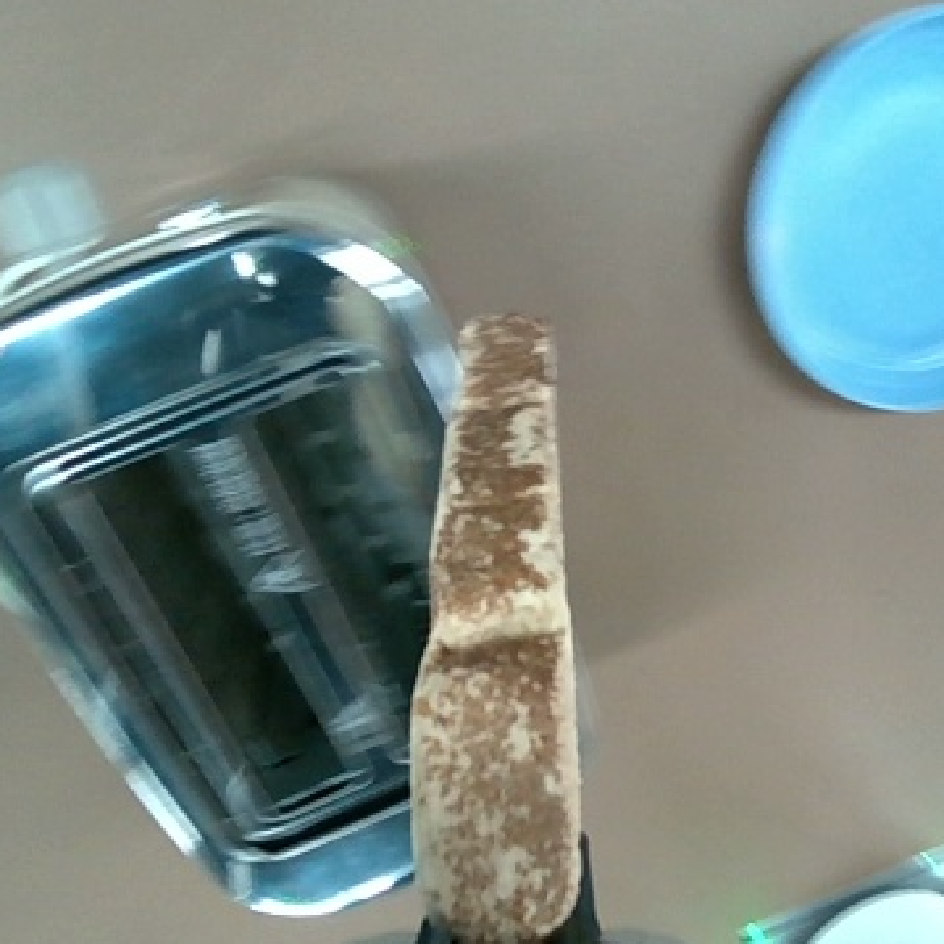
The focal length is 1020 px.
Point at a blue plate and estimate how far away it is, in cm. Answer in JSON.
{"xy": [937, 180], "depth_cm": 52.0}
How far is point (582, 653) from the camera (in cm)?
57.8
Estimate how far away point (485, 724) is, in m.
0.131
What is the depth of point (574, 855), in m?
0.133
